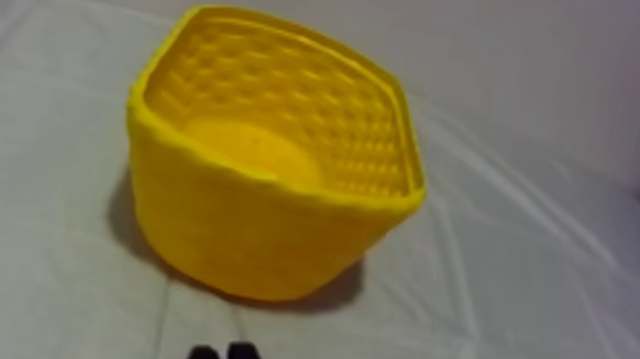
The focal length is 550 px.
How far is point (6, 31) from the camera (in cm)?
48.5
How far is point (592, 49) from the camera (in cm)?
58.6
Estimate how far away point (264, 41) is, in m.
0.43
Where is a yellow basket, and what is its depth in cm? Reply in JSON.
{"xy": [329, 150], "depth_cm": 45.8}
